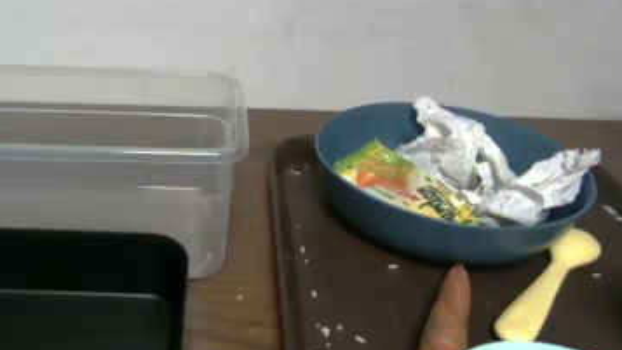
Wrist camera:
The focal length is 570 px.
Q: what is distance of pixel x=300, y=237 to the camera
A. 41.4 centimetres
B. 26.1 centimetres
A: A
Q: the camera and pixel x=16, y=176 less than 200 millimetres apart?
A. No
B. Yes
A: A
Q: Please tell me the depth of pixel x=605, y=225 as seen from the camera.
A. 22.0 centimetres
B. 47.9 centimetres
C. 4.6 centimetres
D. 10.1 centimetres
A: B
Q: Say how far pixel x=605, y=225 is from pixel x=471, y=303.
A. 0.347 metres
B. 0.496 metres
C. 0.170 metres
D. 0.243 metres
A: C
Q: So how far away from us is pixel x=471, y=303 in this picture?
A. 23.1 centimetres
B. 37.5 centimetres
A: B
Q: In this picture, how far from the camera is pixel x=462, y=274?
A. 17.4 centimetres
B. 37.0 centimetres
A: B
